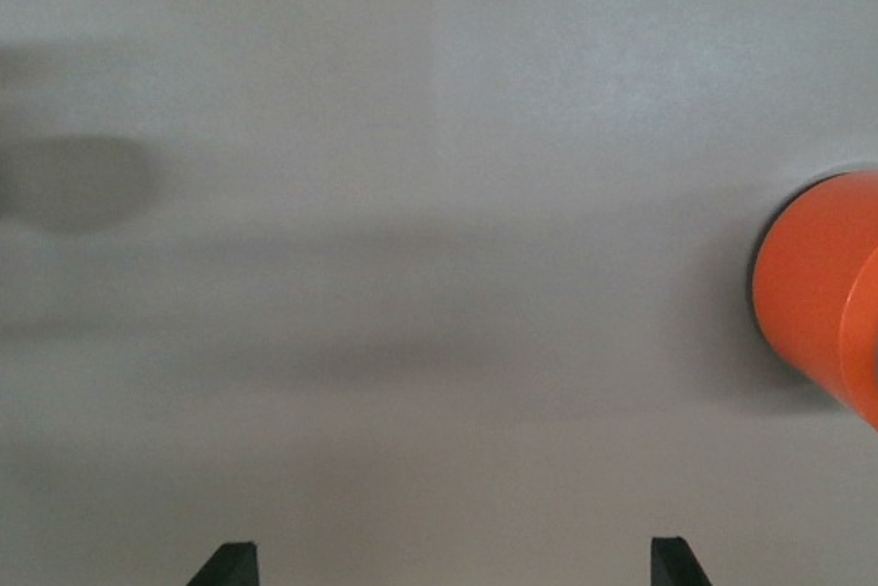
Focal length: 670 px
Please report the distance between the fingertips and the orange can at (840, 304). I need it in inches. -> 13.7
